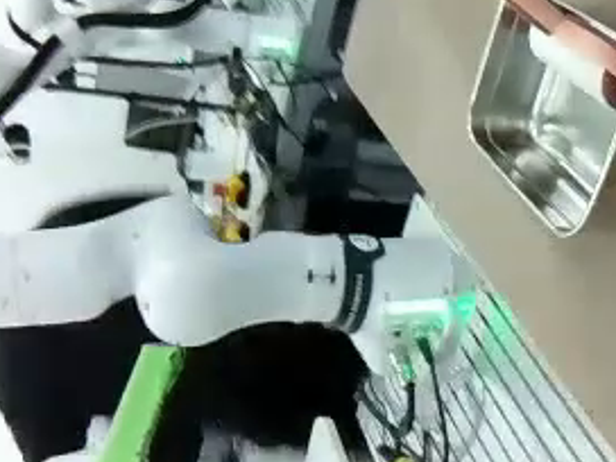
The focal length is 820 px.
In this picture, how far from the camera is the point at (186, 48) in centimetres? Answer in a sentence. The point at (186, 48) sits 202.3 centimeters from the camera.
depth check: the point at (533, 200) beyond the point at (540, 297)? no
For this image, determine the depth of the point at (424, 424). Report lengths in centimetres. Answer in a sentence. In this image, the depth of the point at (424, 424) is roughly 107.6 centimeters.
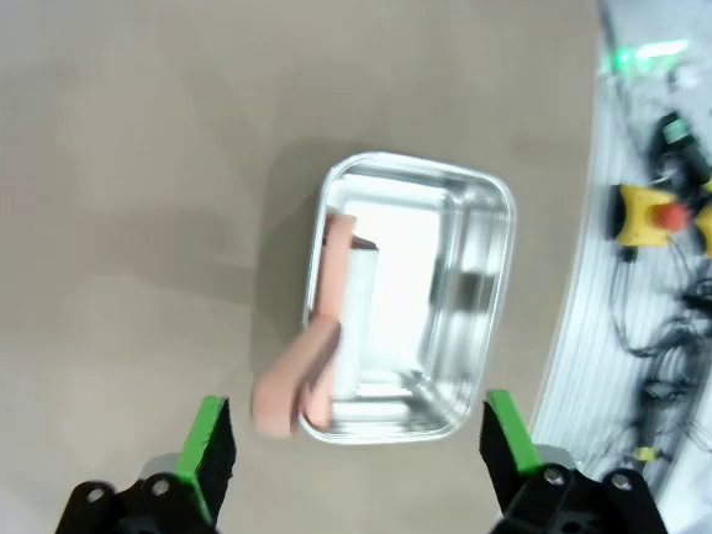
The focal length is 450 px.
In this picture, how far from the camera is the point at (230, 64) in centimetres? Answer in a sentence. The point at (230, 64) sits 27.1 centimeters from the camera.
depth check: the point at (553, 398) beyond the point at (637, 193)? yes
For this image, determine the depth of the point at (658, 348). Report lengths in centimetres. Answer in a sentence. In this image, the depth of the point at (658, 348) is roughly 63.0 centimeters.
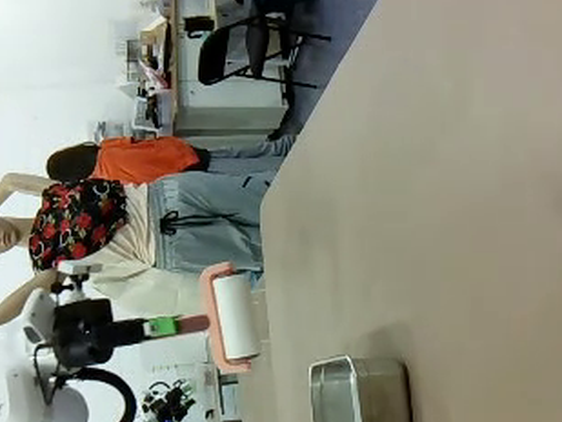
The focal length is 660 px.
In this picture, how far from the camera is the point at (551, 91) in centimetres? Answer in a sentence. The point at (551, 91) sits 38.4 centimeters from the camera.
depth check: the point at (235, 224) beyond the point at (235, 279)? yes
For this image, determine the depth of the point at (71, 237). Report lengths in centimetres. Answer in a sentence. In this image, the depth of the point at (71, 237) is roughly 199.7 centimeters.
